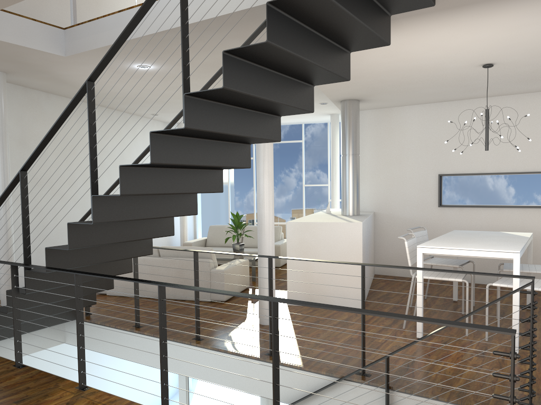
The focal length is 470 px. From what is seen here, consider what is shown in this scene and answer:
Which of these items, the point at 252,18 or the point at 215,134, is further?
the point at 252,18

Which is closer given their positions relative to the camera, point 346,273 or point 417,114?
point 346,273

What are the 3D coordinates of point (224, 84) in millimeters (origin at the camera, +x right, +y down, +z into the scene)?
(-213, -606, 2178)

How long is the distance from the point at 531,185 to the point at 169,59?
418 cm

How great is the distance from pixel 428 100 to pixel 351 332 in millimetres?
3186

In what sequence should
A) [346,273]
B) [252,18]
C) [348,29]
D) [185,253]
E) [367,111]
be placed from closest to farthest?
[348,29] < [252,18] < [346,273] < [185,253] < [367,111]

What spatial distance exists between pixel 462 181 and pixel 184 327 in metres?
3.78

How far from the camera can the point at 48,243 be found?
5.83 metres

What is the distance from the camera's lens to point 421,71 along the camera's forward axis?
4166 millimetres

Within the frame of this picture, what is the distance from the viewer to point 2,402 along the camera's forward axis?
2.65 metres

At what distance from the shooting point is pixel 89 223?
109 inches

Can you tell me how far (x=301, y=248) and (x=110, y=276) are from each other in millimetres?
2365

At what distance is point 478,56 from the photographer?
369 cm

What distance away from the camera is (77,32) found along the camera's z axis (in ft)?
13.6

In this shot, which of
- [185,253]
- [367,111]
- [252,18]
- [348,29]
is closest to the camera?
[348,29]

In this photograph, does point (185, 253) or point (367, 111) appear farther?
point (367, 111)

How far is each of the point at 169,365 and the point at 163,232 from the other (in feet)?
3.61

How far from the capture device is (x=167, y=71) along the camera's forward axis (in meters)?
4.83

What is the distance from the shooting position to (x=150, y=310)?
4.61 meters

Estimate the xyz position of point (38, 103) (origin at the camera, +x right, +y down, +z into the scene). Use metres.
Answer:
(-2.81, -1.35, 5.66)

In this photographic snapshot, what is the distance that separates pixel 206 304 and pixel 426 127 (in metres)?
3.44

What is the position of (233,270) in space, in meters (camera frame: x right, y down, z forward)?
(-0.40, 0.61, 5.08)

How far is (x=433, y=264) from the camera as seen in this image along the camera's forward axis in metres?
4.44
